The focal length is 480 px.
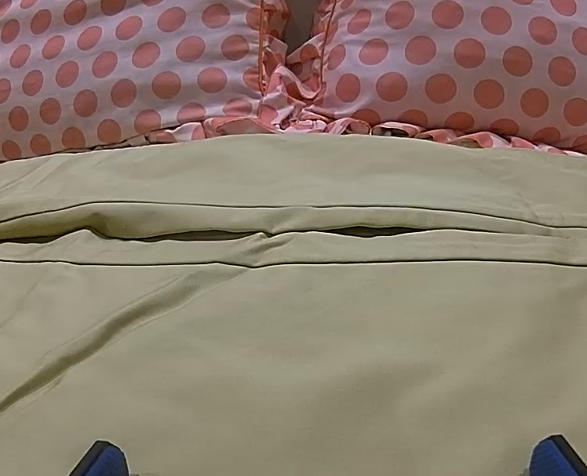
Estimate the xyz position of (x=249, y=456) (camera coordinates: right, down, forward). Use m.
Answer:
(-0.012, 0.056, 0.116)

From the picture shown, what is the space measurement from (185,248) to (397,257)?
99 mm

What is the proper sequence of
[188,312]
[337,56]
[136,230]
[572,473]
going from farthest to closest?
1. [337,56]
2. [136,230]
3. [188,312]
4. [572,473]

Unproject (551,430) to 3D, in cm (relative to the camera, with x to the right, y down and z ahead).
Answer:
(7.2, 5.2, 11.3)

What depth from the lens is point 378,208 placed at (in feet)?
0.792

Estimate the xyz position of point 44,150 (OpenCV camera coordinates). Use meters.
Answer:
(-0.271, -0.103, 0.472)

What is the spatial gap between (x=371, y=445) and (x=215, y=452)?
0.042 meters

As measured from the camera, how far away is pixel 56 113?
1.501 feet

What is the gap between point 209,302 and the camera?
7.21 inches

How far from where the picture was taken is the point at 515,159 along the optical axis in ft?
1.194

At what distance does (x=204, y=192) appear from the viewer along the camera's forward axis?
28.3 cm

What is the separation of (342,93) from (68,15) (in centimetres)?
30.8

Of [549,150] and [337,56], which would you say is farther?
[337,56]

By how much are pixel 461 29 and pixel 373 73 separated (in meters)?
0.093

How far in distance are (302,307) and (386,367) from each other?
0.043 meters

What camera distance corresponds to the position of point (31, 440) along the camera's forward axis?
0.395 feet

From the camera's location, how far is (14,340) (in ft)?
0.557

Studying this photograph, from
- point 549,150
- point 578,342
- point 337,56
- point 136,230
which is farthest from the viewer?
point 337,56

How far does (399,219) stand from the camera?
9.26 inches

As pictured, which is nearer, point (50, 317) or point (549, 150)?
point (50, 317)

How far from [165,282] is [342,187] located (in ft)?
0.416

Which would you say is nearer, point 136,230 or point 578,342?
point 578,342

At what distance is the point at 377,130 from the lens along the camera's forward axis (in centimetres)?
42.9
